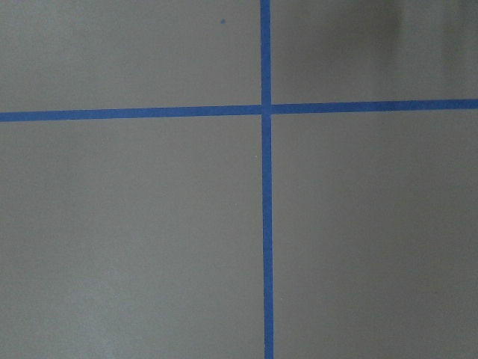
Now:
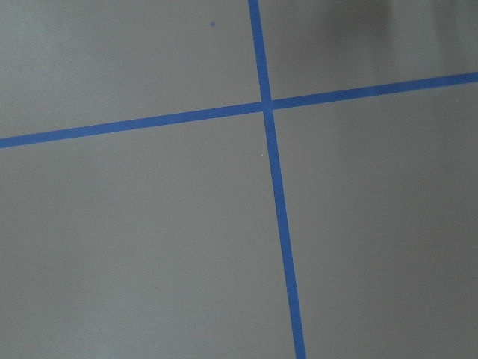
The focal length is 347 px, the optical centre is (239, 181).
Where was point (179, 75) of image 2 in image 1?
[185, 69]
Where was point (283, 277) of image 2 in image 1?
[262, 271]
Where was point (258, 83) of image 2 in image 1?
[260, 86]
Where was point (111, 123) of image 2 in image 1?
[116, 109]
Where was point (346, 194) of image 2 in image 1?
[331, 202]
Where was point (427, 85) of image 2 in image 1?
[424, 107]
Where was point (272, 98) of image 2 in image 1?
[272, 102]
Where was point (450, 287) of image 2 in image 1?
[415, 299]
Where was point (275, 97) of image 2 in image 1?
[275, 102]
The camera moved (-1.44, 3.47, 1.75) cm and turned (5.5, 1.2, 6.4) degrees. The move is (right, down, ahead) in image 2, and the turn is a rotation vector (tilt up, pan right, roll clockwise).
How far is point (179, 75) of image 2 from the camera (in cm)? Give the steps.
Same point in image 1: (185, 69)
Lens distortion: small
With the camera's turn undone = (185, 69) rotated by (-5.5, -1.2, -6.4) degrees = (169, 111)
Parallax in y = 111 - 75 = 36 px
Pixels from centre = 111 - 181 = -70 px
Depth = (focal length · move down - pixels from centre · move ahead) / parallax = (347 · 3.47 - (-70) · 1.75) / 36 = (1204.09 - (-122.5)) / 36 = 1326.59 / 36 = 36.8 cm
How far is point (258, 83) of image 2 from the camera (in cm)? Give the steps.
Same point in image 1: (260, 86)
Lens distortion: small
With the camera's turn undone = (260, 86) rotated by (-5.5, -1.2, -6.4) degrees = (244, 120)
Parallax in y = 120 - 83 = 37 px
Pixels from centre = 120 - 181 = -61 px
Depth = (focal length · move down - pixels from centre · move ahead) / parallax = (347 · 3.47 - (-61) · 1.75) / 37 = (1204.09 - (-106.75)) / 37 = 1310.84 / 37 = 35.4 cm
